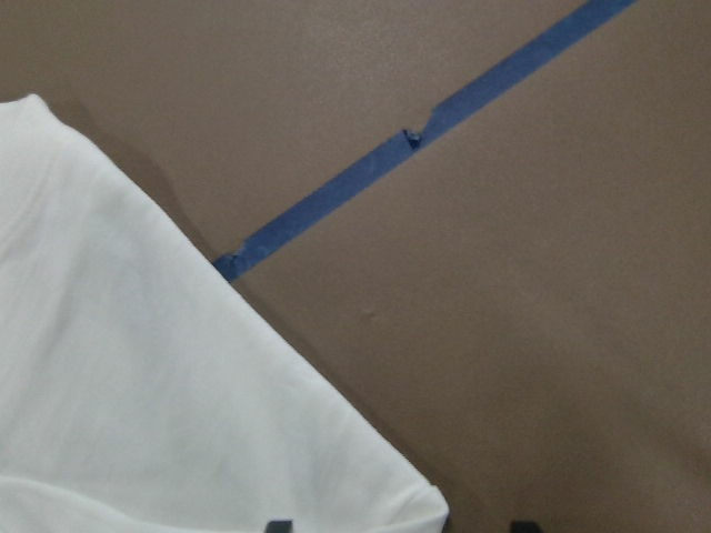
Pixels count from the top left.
Is it the case that point (631, 418) lies farther from the camera than point (214, 77)? Reply YES or NO.
NO

For this image, determine the depth of point (683, 136). Roughly is fine. Say it as you would aloud.
Six inches

Report the depth value at point (334, 382). Roughly is fine. Say it as you would aloud.
Six inches

Can you estimate how far point (631, 418) is from point (583, 104)? Roughly is fine. Say it as you would aloud.
Four inches

